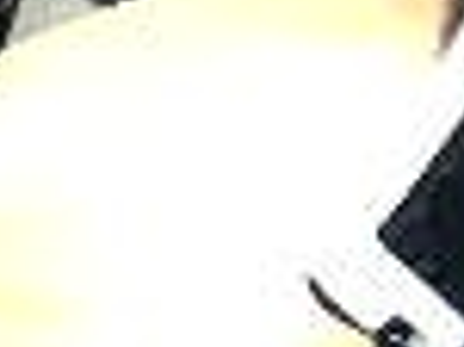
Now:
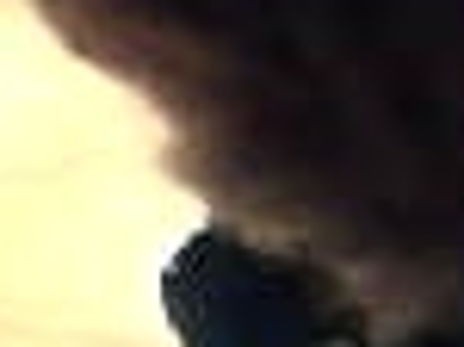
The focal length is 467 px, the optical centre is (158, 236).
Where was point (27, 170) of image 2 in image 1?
[208, 214]
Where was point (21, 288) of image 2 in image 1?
[211, 306]
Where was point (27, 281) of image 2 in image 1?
[218, 301]
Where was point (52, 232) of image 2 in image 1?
[241, 265]
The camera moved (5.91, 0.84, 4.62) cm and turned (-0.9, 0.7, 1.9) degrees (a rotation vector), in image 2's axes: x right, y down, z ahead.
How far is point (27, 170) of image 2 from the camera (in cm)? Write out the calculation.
In image 1: (208, 214)
Lens distortion: small
Without the rotation = (208, 214) rotated by (0.9, -0.7, -1.9) degrees = (201, 205)
Disparity in x = 201 - 27 = 174 px
Pixels from centre = 201 - 158 = 43 px
Depth = (focal length * move right - pixels from centre * move ahead) / disparity = (467 * 5.91 - 43 * 4.62) / 174 = (2759.97 - 198.66) / 174 = 2561.31 / 174 = 14.7 cm
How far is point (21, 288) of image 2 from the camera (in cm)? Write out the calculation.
In image 1: (211, 306)
Lens distortion: small
Without the rotation = (211, 306) rotated by (0.9, -0.7, -1.9) degrees = (207, 297)
Disparity in x = 207 - 21 = 186 px
Pixels from centre = 207 - 158 = 49 px
Depth = (focal length * move right - pixels from centre * move ahead) / disparity = (467 * 5.91 - 49 * 4.62) / 186 = (2759.97 - 226.38) / 186 = 2533.59 / 186 = 13.6 cm
